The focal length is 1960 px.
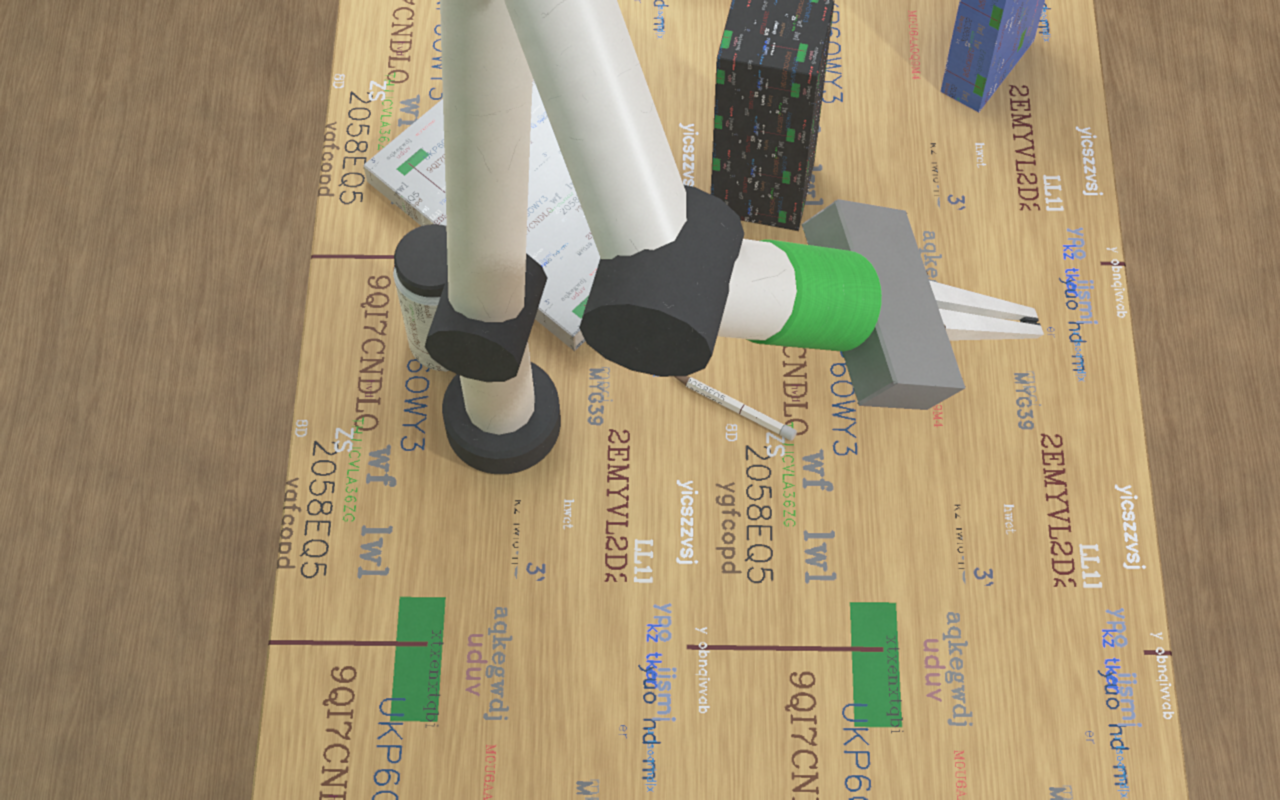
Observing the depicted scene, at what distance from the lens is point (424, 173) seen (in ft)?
5.185

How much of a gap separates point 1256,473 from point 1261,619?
0.184 meters

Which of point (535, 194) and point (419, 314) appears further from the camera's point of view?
point (535, 194)

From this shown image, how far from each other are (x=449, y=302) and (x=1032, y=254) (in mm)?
509

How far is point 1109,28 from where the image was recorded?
2.601 metres

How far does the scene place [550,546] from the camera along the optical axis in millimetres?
1451

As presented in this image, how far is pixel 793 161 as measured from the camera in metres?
1.496

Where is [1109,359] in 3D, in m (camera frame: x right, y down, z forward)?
(0.365, -0.031, 1.522)

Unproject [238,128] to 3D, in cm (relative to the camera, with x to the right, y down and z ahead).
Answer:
(-51.9, -35.1, 253.5)

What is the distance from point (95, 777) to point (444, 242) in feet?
3.234

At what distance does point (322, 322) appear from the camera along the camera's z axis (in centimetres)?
154.3

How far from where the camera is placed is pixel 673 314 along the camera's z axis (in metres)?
0.935

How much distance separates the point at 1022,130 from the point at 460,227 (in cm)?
60.5

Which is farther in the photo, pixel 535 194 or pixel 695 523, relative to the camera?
pixel 535 194

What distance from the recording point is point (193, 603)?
7.302 feet

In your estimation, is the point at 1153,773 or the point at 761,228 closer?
the point at 1153,773

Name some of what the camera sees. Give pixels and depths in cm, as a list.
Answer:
- box [769,107]: 144.4 cm

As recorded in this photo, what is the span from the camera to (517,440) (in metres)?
1.454
